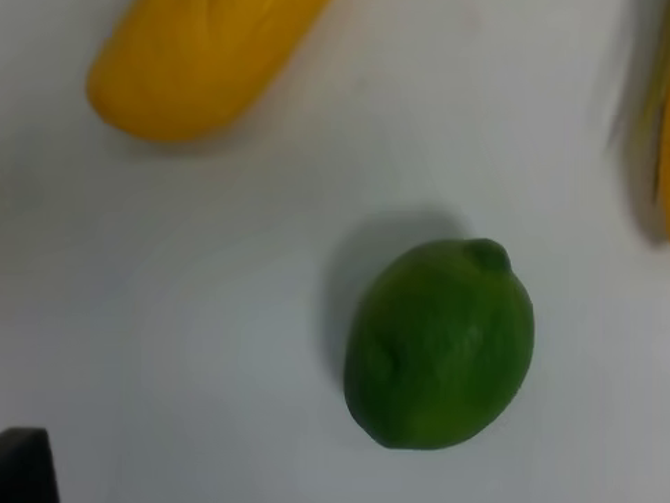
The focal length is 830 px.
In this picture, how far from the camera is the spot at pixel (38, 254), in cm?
About 37.0 cm.
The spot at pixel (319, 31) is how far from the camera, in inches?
Estimated at 13.0 in.
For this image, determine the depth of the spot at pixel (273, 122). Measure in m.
0.334 m.
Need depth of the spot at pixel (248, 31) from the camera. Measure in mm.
The camera is 296 mm from the spot at pixel (248, 31).
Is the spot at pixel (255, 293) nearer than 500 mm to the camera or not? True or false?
True
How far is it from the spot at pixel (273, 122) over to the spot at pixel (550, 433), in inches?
It comes to 6.4 in.
